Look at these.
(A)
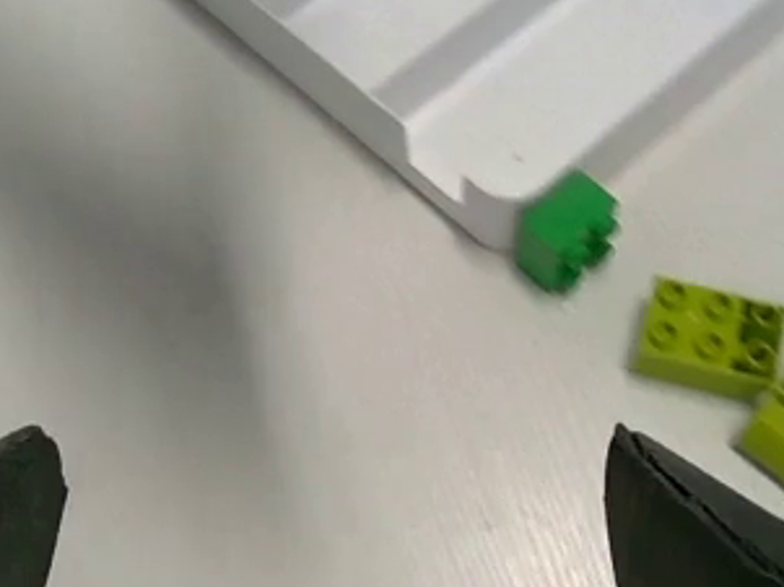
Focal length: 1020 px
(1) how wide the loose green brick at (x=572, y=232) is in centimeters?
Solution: 4.3 cm
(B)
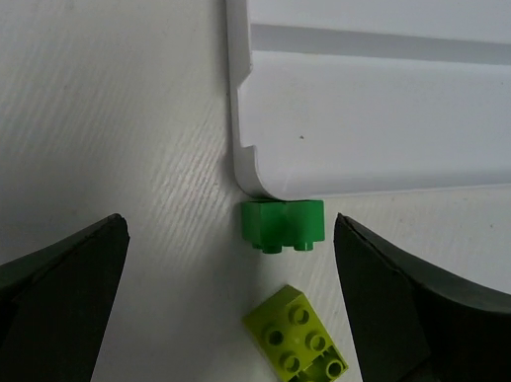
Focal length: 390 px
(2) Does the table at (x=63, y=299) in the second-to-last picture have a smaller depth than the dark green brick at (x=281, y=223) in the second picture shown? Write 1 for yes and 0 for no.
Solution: 0
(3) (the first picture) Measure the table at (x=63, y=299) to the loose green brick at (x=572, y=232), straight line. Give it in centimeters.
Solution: 19.9 cm
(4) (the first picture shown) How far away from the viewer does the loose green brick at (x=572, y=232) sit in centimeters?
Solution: 36.0 cm
